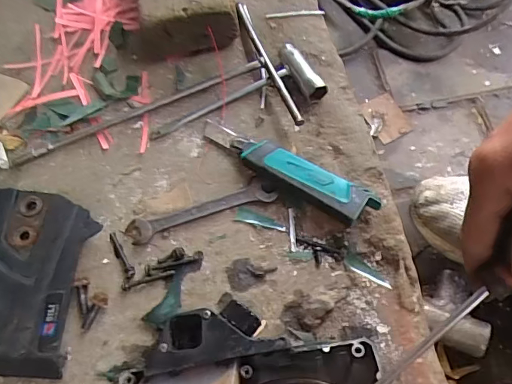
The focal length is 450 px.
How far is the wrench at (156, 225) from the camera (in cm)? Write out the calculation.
Opposite edges: (126, 235), (274, 187)
Real size across the view ≈ 14.6 cm
Size in the image = √((274 - 126)² + (235 - 187)²) = 156 px
Distance from the camera = focal length × real size / size in the image = 450 × 14.6 / 156 = 42.1 cm
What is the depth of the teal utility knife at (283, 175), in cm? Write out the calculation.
Opposite edges: (206, 125), (380, 209)
Real size across the view ≈ 18.0 cm
Size in the image = √((380 - 206)² + (209 - 125)²) = 193 px
Distance from the camera = focal length × real size / size in the image = 450 × 18.0 / 193 = 42.0 cm
